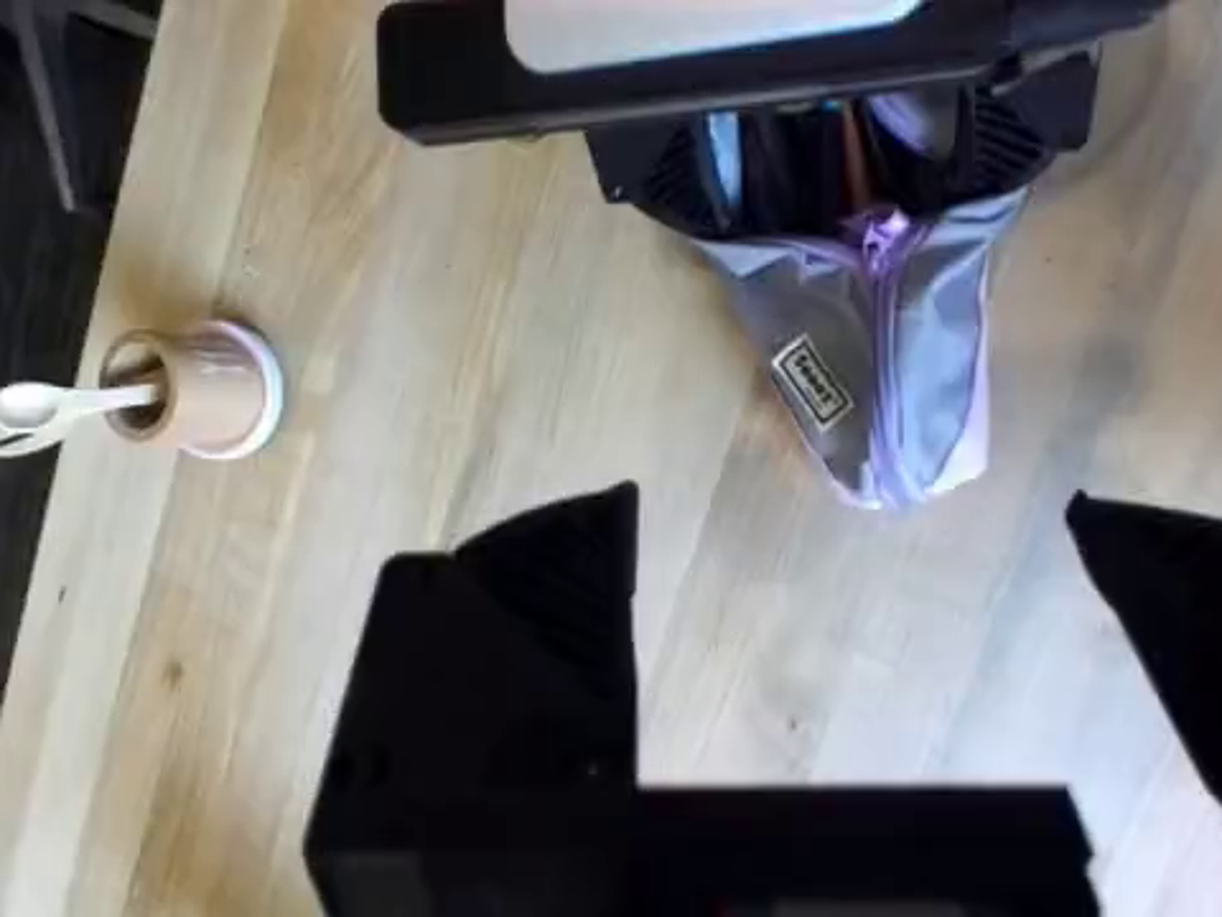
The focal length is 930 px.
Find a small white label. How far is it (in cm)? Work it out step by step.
Pixel: (810, 383)
Edge pixels: (784, 347), (836, 419)
Size in pixels = √((836 − 784)² + (419 − 347)²) = 89 px
Real size ≈ 3.8 cm
Distance = focal length × real size ÷ size in pixels = 930 × 3.8 ÷ 89 = 39.7 cm
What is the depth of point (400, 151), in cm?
51.4
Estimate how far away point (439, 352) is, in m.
0.51
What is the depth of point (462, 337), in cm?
50.5
